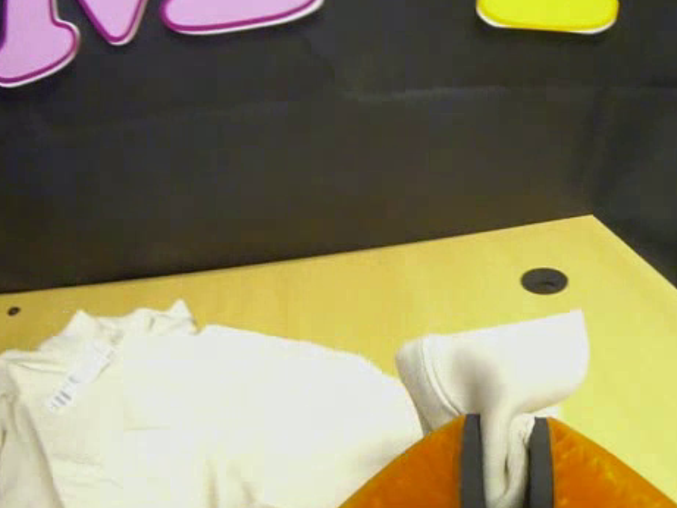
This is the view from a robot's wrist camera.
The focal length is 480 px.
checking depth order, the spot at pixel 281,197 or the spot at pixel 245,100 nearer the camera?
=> The spot at pixel 245,100.
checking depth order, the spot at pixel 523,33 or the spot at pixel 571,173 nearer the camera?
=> The spot at pixel 523,33.
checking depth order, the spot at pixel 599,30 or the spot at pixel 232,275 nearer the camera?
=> The spot at pixel 599,30.
